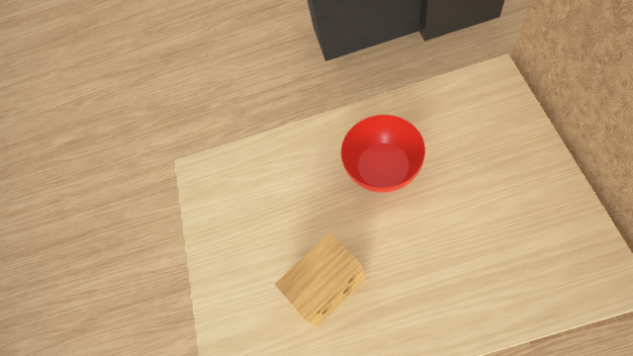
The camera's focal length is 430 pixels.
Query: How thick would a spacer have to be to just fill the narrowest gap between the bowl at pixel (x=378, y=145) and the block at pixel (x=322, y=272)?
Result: Approx. 113mm.
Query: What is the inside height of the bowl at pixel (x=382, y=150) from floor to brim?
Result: Approx. 61mm.
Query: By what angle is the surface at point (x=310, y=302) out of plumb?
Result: Approx. 90°.
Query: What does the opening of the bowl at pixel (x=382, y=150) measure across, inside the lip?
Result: Approx. 147mm.
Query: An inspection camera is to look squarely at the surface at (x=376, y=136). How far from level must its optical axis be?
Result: Approx. 37°.
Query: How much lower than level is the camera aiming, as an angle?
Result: Approx. 63°.
